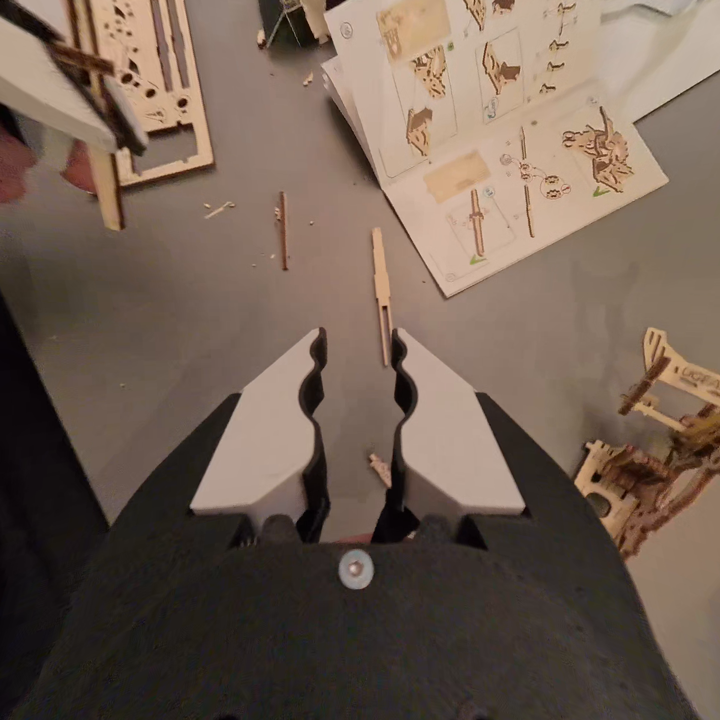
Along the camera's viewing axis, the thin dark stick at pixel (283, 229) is 202 mm out.
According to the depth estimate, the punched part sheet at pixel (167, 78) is 224 mm from the camera.
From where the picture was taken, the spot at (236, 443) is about 76 mm away.
